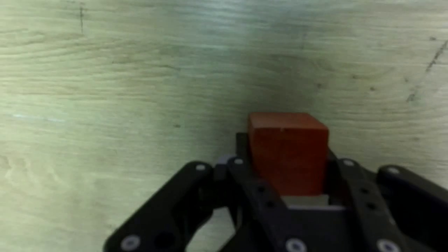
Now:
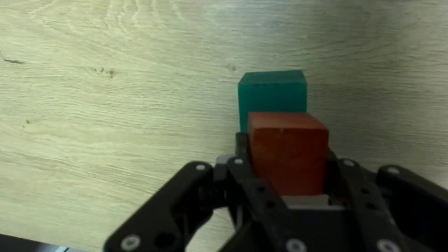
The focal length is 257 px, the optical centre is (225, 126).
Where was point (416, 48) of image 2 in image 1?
hidden
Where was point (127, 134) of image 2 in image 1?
out of view
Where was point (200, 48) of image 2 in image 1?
[79, 209]
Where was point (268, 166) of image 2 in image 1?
moved
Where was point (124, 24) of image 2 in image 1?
out of view
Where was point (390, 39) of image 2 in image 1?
hidden
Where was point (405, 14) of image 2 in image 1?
hidden
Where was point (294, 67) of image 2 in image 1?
hidden
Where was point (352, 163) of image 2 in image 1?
on the gripper
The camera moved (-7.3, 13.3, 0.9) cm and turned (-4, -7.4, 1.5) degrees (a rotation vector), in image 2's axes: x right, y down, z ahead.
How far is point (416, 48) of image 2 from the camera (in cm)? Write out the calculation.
In image 1: hidden, so can't triangulate
Depth by eye: about 20.5 cm
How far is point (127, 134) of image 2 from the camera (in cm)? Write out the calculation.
In image 1: out of view, so can't triangulate
Depth by eye: about 28.9 cm
